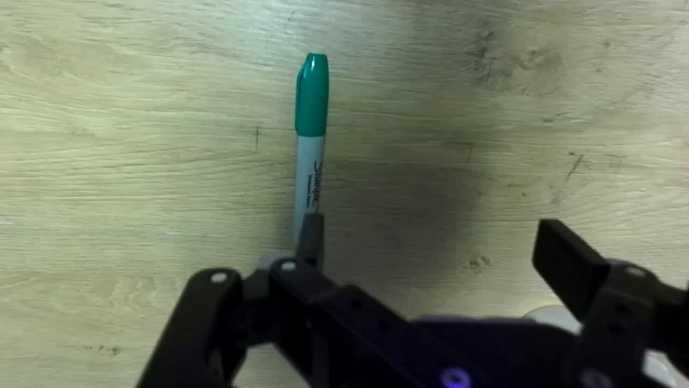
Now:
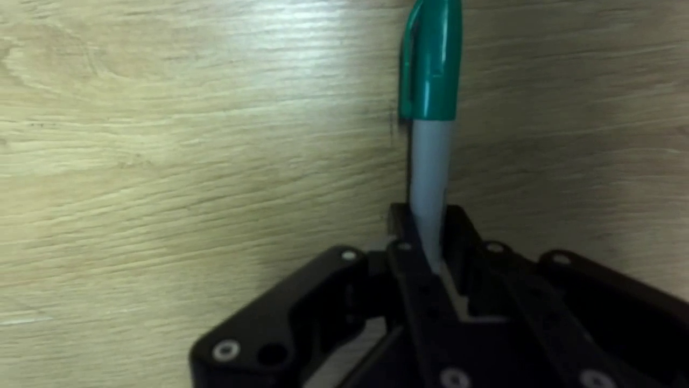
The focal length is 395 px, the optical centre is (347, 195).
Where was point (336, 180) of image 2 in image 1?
[218, 166]
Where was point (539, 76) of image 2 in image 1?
[355, 123]
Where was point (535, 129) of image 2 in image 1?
[350, 155]
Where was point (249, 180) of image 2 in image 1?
[159, 156]
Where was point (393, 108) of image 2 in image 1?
[259, 127]
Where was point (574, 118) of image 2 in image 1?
[376, 152]
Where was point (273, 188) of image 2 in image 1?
[175, 164]
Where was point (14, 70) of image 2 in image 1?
[5, 62]
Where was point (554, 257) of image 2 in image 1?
on the gripper
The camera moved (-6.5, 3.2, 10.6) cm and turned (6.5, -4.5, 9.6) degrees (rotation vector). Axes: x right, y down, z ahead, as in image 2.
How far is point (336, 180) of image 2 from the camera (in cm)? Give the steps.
Same point in image 1: (218, 166)
Lens distortion: small
Without the rotation = (218, 166) rotated by (-6.5, 4.5, -9.6) degrees = (252, 230)
Shift in x = 252 − 336 = -84 px
Pixels from centre = 252 − 347 = -95 px
Depth = (focal length × move right − pixels from centre × move ahead) / shift = (395 × (-6.5) − (-95) × 10.6) / (-84) = (-2567.5 − (-1007)) / (-84) = -1560.5 / (-84) = 18.6 cm
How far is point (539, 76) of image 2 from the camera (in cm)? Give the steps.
Same point in image 1: (355, 123)
Lens distortion: small
Without the rotation = (355, 123) rotated by (-6.5, 4.5, -9.6) degrees = (377, 165)
Shift in x = 377 − 539 = -162 px
Pixels from centre = 377 − 347 = 30 px
Depth = (focal length × move right − pixels from centre × move ahead) / shift = (395 × (-6.5) − 30 × 10.6) / (-162) = (-2567.5 − 318) / (-162) = -2885.5 / (-162) = 17.8 cm
